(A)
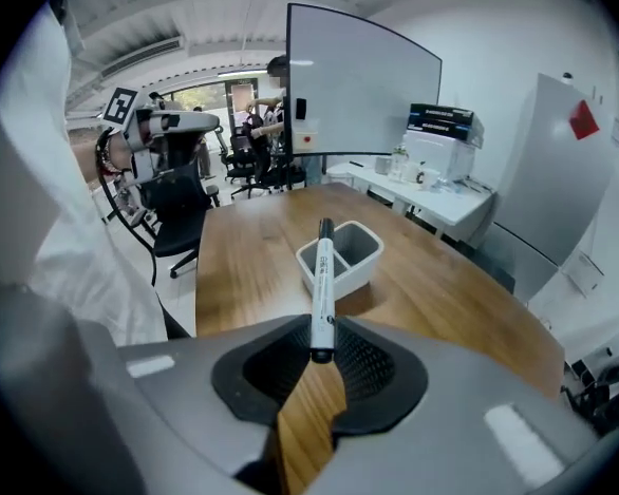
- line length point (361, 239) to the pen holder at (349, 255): 6.0 cm
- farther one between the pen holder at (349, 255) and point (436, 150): point (436, 150)
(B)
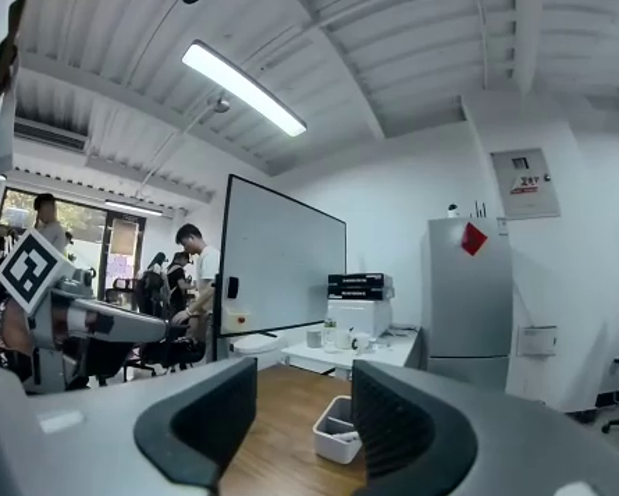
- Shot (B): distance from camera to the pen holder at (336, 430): 37.0 cm
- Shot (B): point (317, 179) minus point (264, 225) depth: 136.3 cm
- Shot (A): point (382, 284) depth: 28.3 cm
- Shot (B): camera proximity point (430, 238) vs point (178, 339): point (430, 238)
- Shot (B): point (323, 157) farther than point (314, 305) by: 110.9 cm
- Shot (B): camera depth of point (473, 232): 110.9 cm
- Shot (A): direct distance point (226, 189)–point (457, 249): 349.6 cm
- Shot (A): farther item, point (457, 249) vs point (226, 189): point (226, 189)
